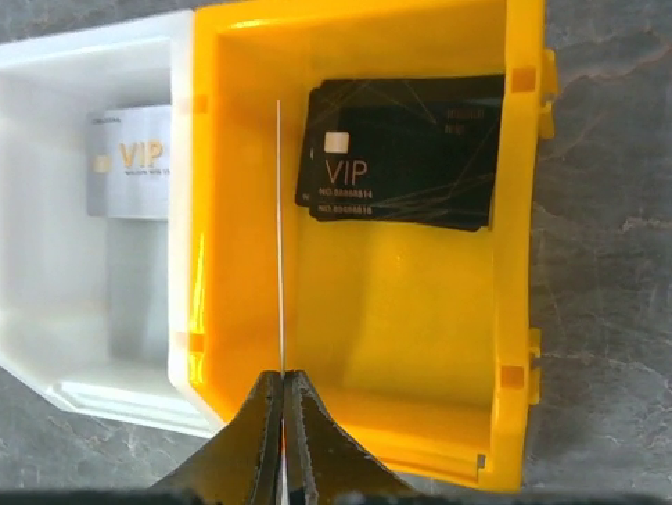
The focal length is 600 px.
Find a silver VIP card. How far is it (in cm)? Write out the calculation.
Pixel: (135, 158)
Edge pixels: (128, 108), (128, 218)
Size in the image = 218 - 108 = 110 px
True size ≈ 5.4 cm
Distance = focal length × true size / size in the image = 600 × 5.4 / 110 = 29.5 cm
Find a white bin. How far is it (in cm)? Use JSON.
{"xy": [51, 297], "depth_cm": 30.9}
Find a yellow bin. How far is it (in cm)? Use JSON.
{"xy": [370, 325], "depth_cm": 27.8}
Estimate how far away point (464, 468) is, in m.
0.230
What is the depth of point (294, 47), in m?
0.226
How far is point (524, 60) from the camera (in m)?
0.173
